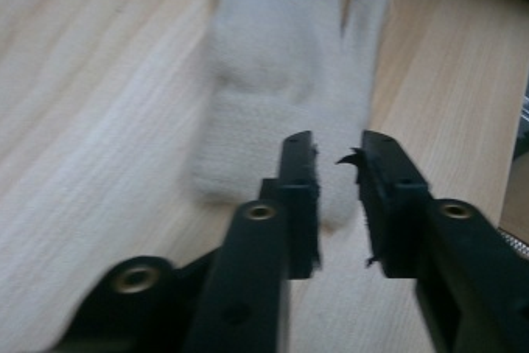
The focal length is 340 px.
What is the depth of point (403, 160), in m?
0.09
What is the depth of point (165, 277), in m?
0.06
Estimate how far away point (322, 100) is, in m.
0.18
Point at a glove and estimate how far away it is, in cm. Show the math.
Pixel: (280, 56)
Opposite edges: (214, 84), (369, 109)
Size in the image = sqrt((369 - 214)**2 + (109 - 84)**2) = 157 px
True size ~ 8.5 cm
Depth = focal length * true size / size in the image = 340 * 8.5 / 157 = 18.4 cm
